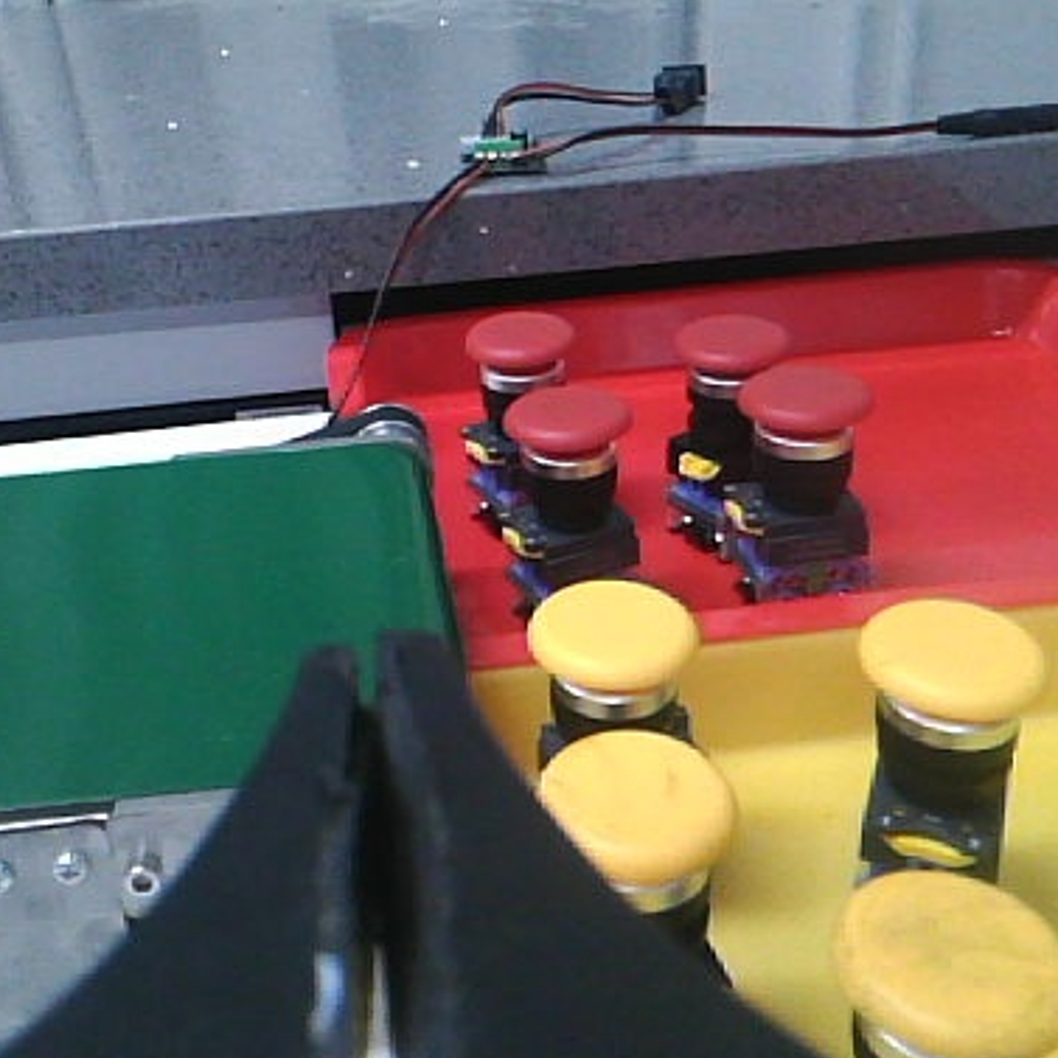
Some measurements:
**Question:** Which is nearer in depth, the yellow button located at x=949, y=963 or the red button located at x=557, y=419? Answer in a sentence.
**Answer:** The yellow button is closer.

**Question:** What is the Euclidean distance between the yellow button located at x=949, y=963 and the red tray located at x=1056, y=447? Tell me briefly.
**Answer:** Somewhere around 0.351 metres.

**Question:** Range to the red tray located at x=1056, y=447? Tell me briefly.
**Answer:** Somewhere near 0.523 metres.

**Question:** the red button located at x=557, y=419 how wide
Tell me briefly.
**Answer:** About 0.036 metres across.

